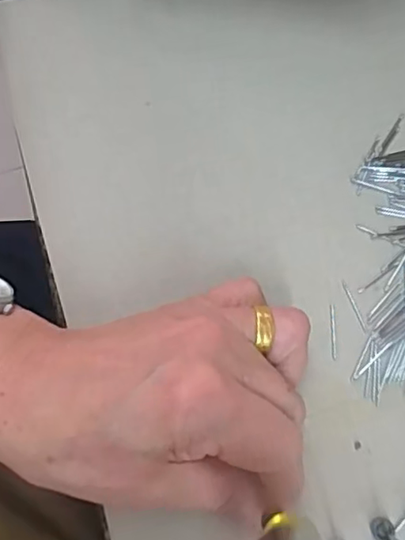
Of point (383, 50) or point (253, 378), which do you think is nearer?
point (253, 378)

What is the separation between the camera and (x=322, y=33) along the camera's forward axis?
290 mm

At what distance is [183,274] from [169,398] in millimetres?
88

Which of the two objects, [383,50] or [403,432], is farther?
[383,50]

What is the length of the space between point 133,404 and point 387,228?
14.8 centimetres

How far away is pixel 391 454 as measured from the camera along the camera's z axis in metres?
0.257

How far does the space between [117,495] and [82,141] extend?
0.535 feet

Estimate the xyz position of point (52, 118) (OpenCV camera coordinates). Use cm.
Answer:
(-7.4, -7.6, 29.1)

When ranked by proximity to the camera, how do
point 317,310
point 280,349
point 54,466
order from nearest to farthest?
point 54,466, point 280,349, point 317,310

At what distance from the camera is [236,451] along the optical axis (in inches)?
8.15

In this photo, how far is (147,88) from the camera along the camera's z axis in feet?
0.944

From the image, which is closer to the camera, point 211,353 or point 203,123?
point 211,353

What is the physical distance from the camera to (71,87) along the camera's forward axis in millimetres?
292

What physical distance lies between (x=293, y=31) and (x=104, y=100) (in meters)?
0.104

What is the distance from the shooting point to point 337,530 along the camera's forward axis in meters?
0.253

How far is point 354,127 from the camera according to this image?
0.283m

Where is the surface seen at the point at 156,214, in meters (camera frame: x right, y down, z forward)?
(-0.022, -0.028, 0.284)

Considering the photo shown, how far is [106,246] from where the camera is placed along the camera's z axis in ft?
0.925

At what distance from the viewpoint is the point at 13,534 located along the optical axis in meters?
0.268

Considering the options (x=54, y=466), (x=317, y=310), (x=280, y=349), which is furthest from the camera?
(x=317, y=310)

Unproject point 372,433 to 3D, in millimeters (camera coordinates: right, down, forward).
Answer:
(76, 71, 259)

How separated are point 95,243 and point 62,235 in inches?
0.63
